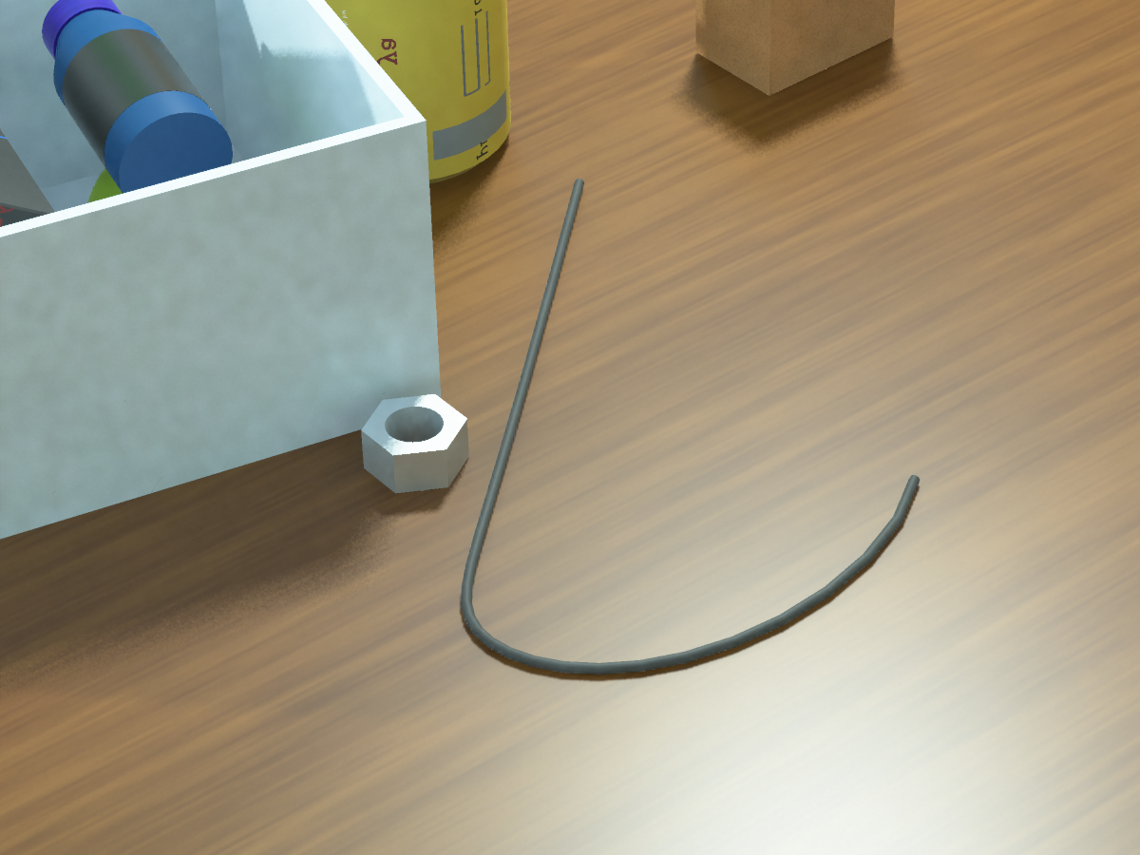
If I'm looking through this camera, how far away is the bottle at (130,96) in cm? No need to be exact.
About 122 centimetres

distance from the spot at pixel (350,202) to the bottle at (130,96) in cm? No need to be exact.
About 10 centimetres

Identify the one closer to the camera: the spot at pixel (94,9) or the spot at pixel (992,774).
The spot at pixel (992,774)

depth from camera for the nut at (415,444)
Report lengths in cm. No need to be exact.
About 121 centimetres

